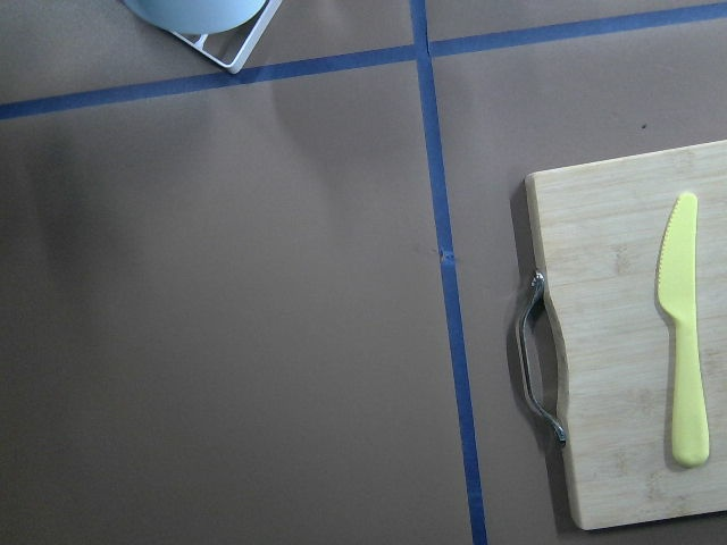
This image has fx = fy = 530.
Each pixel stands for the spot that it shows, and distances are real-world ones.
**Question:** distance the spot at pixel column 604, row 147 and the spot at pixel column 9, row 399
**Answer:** 44.3 centimeters

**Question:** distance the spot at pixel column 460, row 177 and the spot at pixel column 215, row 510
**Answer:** 28.6 centimeters

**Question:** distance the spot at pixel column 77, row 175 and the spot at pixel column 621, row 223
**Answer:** 36.2 centimeters

